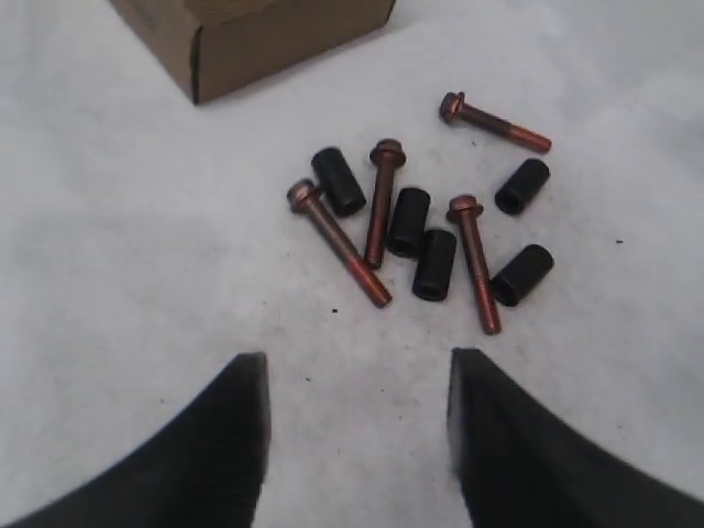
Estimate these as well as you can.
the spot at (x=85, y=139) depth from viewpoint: 258 mm
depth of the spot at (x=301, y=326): 241 mm
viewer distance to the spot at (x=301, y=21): 289 mm
